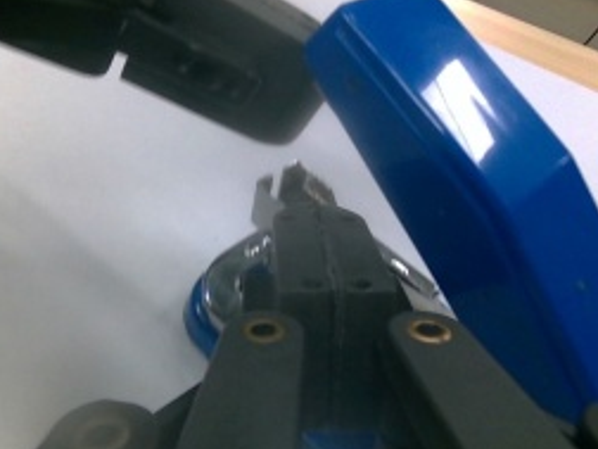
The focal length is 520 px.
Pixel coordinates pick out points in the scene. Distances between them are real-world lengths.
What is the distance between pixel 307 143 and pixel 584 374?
0.14 meters

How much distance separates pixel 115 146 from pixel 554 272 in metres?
0.16

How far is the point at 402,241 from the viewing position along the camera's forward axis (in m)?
0.17

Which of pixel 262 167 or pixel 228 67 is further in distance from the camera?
pixel 262 167

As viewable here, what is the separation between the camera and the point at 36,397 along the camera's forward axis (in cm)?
12.3

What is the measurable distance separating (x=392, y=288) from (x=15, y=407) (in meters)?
0.10

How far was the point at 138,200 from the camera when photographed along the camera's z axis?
6.74 inches

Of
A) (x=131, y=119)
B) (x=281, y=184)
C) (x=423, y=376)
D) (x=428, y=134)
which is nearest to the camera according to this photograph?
(x=423, y=376)

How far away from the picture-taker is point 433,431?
0.155 ft

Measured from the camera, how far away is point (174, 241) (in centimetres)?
16.1

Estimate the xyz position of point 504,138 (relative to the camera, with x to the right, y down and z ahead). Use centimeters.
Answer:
(3.4, -1.4, 8.7)

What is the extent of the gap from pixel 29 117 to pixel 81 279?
8.6 centimetres

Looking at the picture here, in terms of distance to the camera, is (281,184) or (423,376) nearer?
(423,376)

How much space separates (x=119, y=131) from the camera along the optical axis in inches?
7.69

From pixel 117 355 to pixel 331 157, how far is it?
4.23 inches

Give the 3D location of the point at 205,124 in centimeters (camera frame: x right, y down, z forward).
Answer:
(-3.7, -4.0, 20.3)

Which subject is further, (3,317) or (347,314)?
(3,317)

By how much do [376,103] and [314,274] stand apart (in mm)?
30

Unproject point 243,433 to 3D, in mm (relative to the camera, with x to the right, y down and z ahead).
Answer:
(-5, 17, 43)

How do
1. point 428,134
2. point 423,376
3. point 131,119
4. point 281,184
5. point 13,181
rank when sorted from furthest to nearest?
point 131,119 → point 13,181 → point 281,184 → point 428,134 → point 423,376

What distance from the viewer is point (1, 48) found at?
22.5cm

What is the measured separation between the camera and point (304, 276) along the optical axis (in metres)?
0.07

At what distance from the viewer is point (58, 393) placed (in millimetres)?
124
